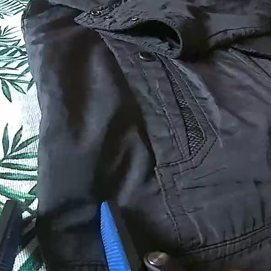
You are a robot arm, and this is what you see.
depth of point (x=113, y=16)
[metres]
0.274 m
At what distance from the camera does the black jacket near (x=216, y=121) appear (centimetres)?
16.8 cm
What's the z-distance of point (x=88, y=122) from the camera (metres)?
0.149 m
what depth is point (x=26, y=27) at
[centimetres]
25.6 cm
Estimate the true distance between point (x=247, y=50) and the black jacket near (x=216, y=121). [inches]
7.0 in
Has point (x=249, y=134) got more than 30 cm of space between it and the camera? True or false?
false
